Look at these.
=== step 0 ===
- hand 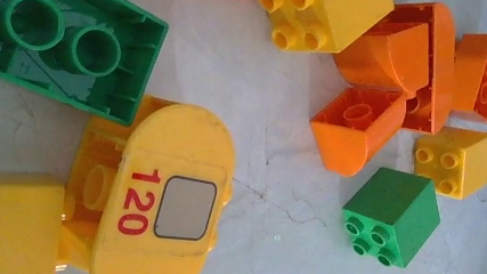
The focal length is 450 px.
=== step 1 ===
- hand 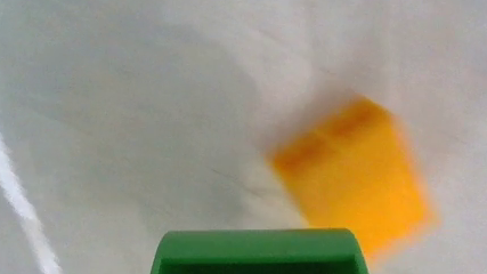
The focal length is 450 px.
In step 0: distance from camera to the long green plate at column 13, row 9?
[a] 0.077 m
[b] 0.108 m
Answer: [b] 0.108 m
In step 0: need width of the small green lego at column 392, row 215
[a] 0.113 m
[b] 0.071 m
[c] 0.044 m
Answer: [c] 0.044 m
